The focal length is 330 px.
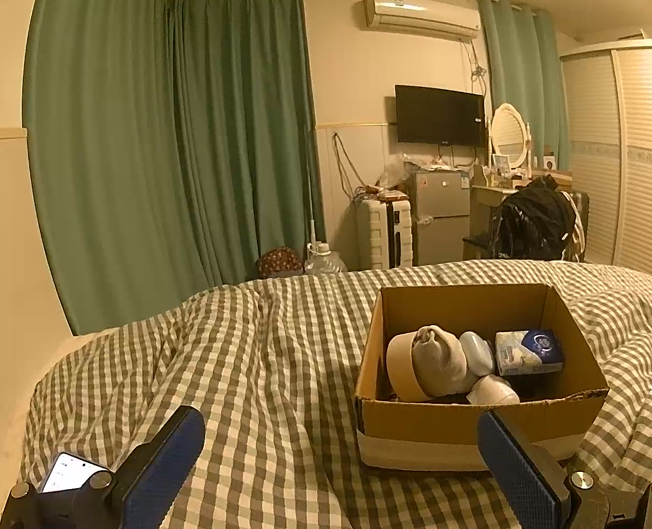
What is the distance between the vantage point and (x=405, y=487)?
0.805ft

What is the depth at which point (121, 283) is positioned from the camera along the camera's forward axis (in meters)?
1.080

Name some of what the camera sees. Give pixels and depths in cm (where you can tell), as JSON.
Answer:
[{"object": "open cardboard box", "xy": [471, 418]}, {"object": "grey sock", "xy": [439, 358], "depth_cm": 29.2}, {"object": "pale blue case", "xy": [477, 351], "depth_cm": 30.8}, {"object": "small fridge", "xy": [442, 215], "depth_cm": 202.4}, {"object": "black bag", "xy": [531, 221], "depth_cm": 129.5}, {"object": "white wardrobe", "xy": [645, 161]}]

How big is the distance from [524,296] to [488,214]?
2.005 meters

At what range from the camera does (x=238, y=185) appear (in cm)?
226.3

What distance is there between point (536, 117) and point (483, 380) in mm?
2879

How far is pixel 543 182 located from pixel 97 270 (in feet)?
6.437

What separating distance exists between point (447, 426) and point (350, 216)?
2.187 metres

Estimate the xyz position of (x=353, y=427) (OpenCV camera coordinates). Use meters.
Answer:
(0.028, 0.170, 0.317)

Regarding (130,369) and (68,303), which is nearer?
(130,369)

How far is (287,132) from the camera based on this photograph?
7.276ft

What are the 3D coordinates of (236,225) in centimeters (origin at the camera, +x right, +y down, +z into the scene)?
(-64.1, -28.9, 232.1)

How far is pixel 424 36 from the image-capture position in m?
2.042

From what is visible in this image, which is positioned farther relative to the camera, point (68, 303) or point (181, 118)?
point (181, 118)

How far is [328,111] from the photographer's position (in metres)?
2.159

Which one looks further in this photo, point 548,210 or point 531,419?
point 548,210

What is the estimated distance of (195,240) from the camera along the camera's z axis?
2193 mm

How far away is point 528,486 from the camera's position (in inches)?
2.40
